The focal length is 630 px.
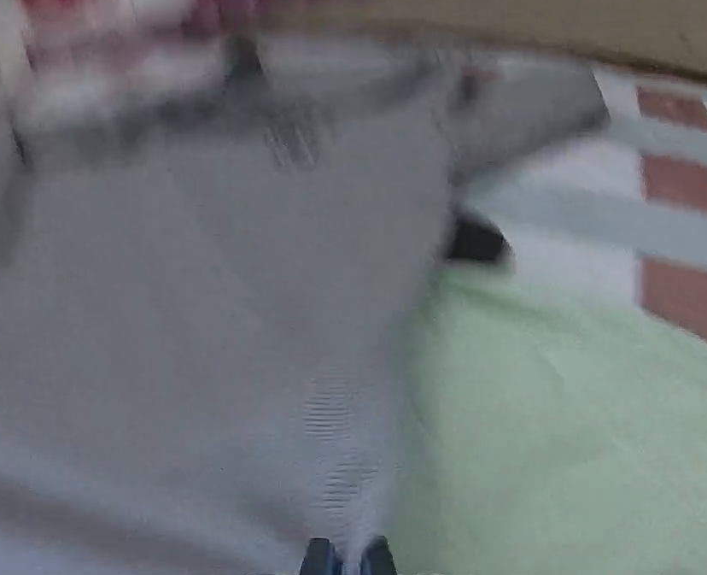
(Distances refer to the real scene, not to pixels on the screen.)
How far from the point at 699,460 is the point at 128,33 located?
0.817 m

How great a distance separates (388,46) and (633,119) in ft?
0.919

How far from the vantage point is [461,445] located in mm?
296

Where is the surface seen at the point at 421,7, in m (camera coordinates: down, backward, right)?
(-0.314, -0.656, 0.074)

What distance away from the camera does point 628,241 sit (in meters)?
0.401

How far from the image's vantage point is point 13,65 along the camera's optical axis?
781mm

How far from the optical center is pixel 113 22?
2.545 ft

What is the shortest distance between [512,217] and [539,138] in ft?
0.372

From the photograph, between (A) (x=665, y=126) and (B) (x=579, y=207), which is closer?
(B) (x=579, y=207)

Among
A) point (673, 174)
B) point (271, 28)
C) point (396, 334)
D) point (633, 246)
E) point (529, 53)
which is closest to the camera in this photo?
point (396, 334)

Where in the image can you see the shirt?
[185, 330]

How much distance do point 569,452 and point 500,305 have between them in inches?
4.11

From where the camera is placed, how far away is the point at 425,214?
421 millimetres

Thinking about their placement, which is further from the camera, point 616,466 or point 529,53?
point 529,53

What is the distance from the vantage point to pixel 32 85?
803mm

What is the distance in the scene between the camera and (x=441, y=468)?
0.946 ft

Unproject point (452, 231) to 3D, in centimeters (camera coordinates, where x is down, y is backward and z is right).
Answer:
(-3.9, -42.3, 6.6)

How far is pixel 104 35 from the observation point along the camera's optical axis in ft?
2.588
